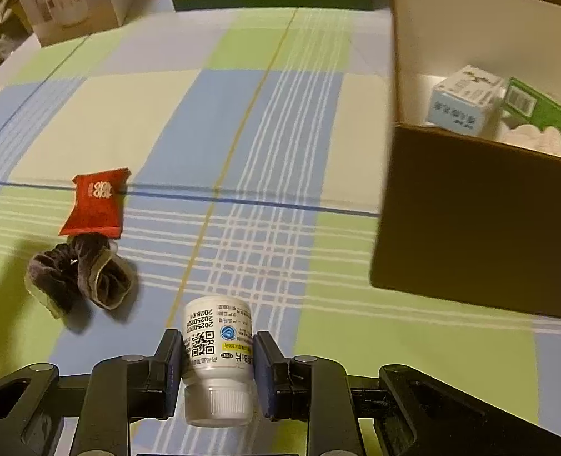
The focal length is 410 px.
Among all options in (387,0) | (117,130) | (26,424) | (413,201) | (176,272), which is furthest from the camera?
(387,0)

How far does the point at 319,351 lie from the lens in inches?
8.74

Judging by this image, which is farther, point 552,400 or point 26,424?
point 552,400

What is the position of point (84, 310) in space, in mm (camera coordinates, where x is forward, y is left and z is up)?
(244, 126, -53)

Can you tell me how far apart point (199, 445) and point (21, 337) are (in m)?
0.144

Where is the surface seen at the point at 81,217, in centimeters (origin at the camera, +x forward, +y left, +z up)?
(27.9, 14.4, 0.9)

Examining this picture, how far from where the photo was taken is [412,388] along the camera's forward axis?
83mm

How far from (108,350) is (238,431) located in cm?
9.3

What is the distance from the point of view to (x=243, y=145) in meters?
0.330

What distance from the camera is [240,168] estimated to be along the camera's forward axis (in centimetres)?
31.4

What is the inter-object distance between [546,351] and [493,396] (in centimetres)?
4.9

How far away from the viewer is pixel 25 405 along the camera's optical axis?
63 millimetres

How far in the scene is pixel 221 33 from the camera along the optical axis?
0.459 m

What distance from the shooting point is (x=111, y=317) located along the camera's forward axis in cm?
24.0

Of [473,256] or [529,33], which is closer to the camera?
[473,256]

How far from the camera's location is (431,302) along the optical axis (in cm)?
23.5

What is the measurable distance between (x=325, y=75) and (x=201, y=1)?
24.5 cm

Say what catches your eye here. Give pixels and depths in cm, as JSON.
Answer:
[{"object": "white pill bottle", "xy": [218, 357], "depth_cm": 12.2}, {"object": "open box", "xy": [512, 240], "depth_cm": 18.0}]
